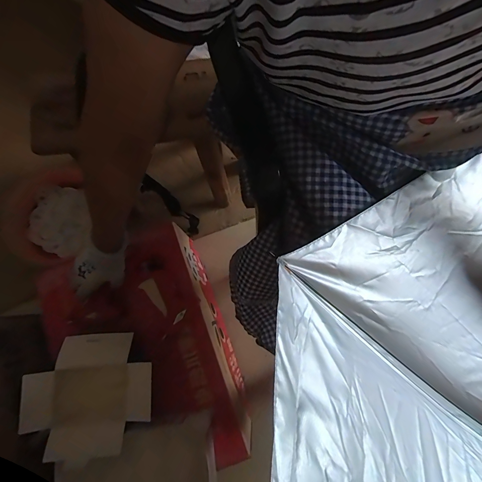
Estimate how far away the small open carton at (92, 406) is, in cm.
49.0
